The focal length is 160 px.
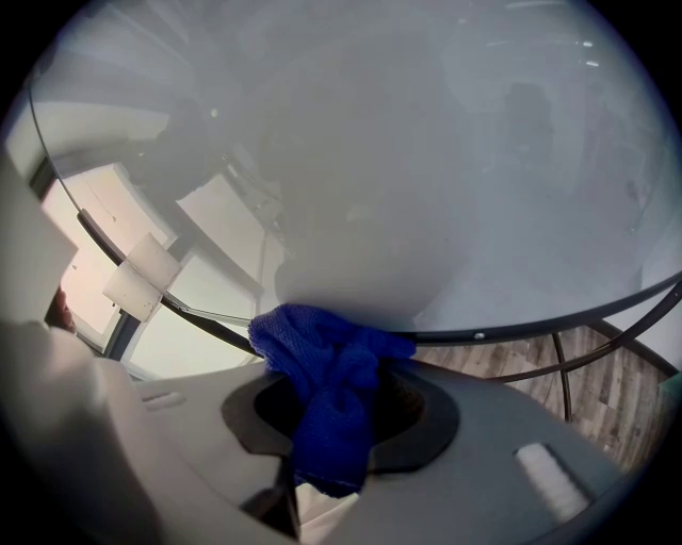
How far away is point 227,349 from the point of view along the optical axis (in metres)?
0.903

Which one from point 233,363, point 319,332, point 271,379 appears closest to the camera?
point 271,379

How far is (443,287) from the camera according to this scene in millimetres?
71

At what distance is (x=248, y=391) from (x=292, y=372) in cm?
2.5

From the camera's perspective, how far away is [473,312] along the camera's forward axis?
0.241ft

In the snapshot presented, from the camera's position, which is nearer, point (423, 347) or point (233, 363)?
point (423, 347)

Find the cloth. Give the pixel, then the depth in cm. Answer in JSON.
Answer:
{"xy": [330, 394], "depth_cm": 6.9}

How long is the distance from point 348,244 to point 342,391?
2.94 inches

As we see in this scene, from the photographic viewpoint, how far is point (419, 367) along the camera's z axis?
7.4 centimetres

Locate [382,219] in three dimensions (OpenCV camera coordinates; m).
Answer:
(0.016, -0.020, 0.061)

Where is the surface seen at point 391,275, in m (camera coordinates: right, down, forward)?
(0.024, 0.002, 0.076)

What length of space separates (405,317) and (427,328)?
18 millimetres

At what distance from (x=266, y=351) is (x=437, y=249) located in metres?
0.096

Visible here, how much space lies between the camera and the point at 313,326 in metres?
0.088

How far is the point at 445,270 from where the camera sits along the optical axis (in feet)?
0.214

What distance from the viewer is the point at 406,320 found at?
9.3cm

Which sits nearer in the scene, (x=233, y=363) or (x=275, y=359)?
(x=275, y=359)

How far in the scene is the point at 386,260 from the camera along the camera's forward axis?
7.2 cm
